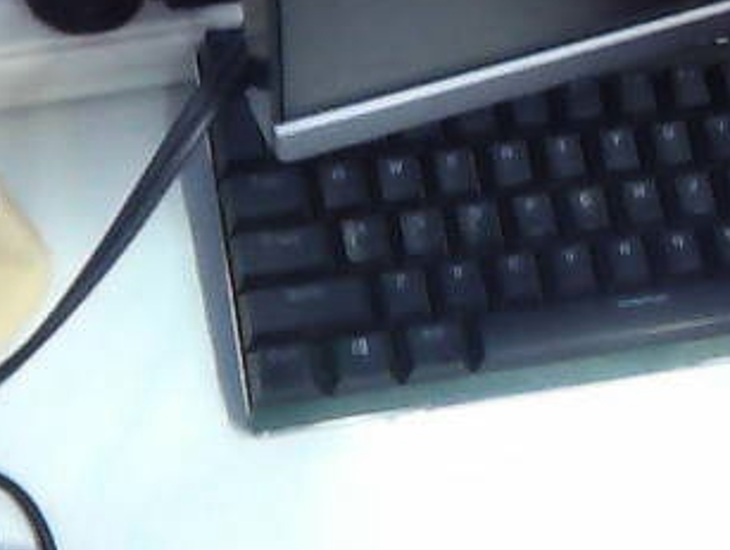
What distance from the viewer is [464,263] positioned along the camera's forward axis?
350mm

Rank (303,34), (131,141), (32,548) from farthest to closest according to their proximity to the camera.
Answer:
(131,141)
(32,548)
(303,34)

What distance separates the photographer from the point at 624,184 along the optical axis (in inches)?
14.11

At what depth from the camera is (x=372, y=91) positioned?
23.9 centimetres

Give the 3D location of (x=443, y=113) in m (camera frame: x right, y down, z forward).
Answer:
(0.019, -0.038, 0.256)

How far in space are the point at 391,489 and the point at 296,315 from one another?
0.068 m

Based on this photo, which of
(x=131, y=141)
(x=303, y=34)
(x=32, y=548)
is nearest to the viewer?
(x=303, y=34)

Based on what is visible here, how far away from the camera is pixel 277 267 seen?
34.7 centimetres

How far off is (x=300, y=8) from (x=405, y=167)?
153 mm

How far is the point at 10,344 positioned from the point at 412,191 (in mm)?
140

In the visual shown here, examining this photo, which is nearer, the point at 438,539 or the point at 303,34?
the point at 303,34

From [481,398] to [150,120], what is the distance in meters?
0.155

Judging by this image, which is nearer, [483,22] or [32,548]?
[483,22]

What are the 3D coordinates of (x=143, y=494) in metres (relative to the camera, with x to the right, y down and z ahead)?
(-0.071, 0.071, 0.354)

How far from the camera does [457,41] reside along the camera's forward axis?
0.232 metres

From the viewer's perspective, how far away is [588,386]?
1.230ft

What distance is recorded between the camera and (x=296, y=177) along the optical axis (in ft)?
1.160

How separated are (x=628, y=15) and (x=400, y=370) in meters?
0.140

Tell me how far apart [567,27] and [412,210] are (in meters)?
0.121

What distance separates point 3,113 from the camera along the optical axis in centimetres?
39.6

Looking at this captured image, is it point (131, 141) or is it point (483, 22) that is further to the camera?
point (131, 141)

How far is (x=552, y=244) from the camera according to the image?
0.356 metres

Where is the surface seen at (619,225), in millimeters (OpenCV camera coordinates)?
(86, -17, 358)
